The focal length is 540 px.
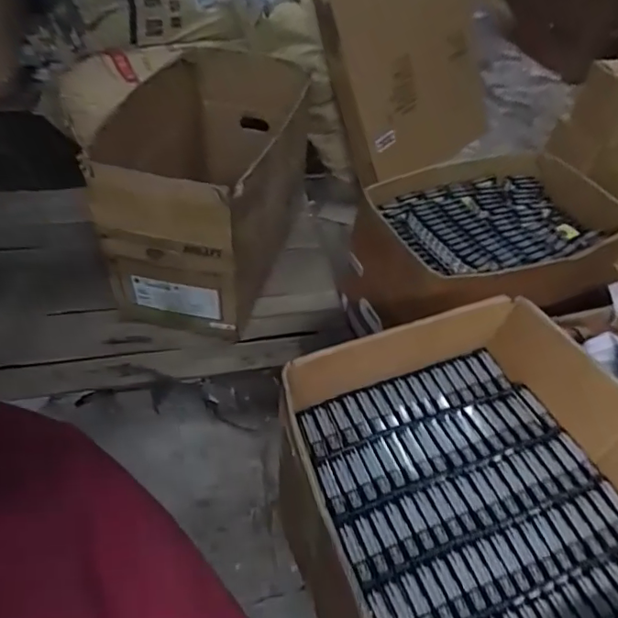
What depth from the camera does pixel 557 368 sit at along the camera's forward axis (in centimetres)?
70.9

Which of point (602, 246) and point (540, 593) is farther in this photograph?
point (602, 246)

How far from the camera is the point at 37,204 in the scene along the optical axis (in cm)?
168.9

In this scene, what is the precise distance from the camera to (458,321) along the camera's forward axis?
685 mm

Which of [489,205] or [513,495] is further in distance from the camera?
[489,205]

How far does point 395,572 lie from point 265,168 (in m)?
0.843

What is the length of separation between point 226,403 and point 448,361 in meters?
0.797

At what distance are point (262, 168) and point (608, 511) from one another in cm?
86.3

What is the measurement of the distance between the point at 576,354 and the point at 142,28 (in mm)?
1866

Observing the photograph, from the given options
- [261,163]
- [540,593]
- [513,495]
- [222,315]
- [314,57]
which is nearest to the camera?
[540,593]

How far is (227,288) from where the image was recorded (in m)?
1.240

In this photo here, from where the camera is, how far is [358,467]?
0.664 m

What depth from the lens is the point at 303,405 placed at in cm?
69.4

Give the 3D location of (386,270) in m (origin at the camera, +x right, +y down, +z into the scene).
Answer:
(0.186, -0.094, 1.310)

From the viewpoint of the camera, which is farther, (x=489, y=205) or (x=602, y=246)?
(x=489, y=205)

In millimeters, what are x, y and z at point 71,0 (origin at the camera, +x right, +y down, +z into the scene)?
(-816, -1063, 1876)

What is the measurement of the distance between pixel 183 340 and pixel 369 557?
92.6 centimetres

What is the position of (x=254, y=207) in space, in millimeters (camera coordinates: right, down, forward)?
(-121, -225, 1211)

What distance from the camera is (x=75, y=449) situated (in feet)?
0.691

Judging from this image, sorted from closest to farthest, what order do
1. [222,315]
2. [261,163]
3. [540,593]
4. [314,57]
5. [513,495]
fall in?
1. [540,593]
2. [513,495]
3. [261,163]
4. [222,315]
5. [314,57]

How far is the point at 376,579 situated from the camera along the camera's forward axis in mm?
588

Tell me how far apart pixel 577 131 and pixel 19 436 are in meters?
1.709

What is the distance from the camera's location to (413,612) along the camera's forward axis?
0.568 metres
